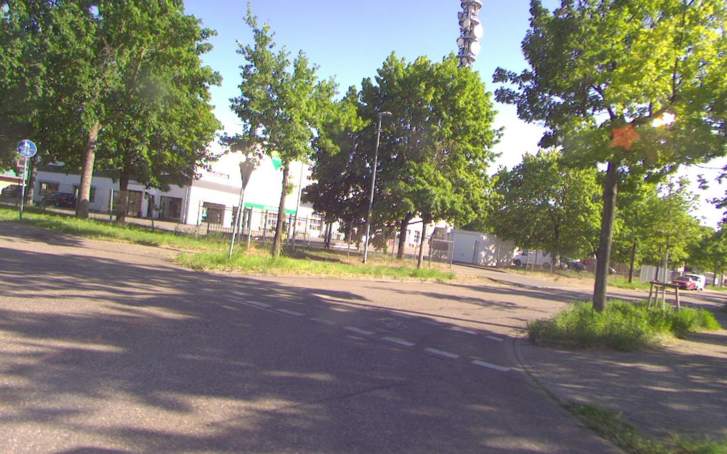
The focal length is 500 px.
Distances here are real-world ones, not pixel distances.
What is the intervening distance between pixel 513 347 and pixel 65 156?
85.9 ft

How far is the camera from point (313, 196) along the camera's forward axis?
27.1 meters

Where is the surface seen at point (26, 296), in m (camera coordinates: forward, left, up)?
(7.12, 4.79, -0.95)

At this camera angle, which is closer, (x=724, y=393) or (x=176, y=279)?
(x=724, y=393)

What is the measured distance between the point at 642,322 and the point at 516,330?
2.76 meters

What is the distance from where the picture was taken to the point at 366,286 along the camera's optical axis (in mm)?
15276

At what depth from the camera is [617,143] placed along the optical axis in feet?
30.1

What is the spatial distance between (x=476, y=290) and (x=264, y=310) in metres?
12.6

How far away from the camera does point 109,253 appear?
47.4ft

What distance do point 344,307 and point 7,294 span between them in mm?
5615

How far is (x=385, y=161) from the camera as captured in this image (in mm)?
26277

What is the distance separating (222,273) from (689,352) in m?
11.1

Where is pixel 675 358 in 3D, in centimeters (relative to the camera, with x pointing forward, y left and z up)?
(822, -521, -211)

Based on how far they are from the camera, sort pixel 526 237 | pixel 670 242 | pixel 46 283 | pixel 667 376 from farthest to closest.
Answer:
pixel 526 237 → pixel 670 242 → pixel 46 283 → pixel 667 376

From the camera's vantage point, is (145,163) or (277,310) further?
(145,163)

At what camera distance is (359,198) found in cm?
2673

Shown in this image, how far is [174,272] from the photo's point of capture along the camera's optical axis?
1298 centimetres

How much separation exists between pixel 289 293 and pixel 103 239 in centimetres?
886

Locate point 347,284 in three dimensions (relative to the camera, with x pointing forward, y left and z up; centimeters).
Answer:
(1538, 47, -171)

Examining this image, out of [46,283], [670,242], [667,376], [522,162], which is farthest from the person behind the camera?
[522,162]

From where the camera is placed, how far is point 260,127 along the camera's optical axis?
1633 cm

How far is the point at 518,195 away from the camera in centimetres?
4124
